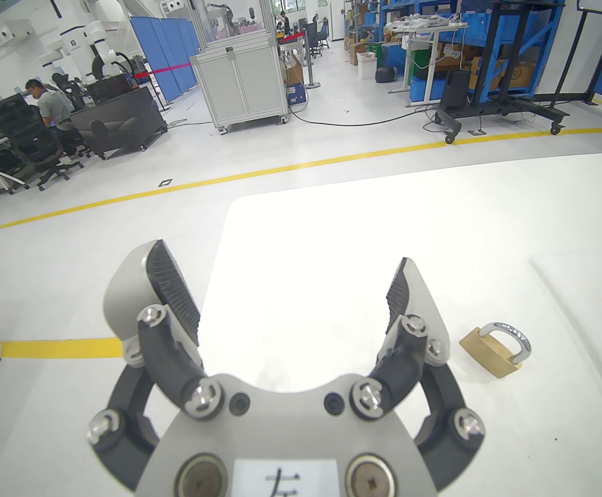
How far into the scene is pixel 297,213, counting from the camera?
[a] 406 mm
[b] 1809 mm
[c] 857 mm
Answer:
a
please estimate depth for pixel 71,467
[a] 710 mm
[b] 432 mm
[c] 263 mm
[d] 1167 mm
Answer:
a
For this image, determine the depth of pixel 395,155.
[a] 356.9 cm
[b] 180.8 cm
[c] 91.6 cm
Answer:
b
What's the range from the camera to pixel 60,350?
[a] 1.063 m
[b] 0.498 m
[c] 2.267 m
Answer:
a
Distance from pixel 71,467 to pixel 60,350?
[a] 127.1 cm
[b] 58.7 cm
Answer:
b
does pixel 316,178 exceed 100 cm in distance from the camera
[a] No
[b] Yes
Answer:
b
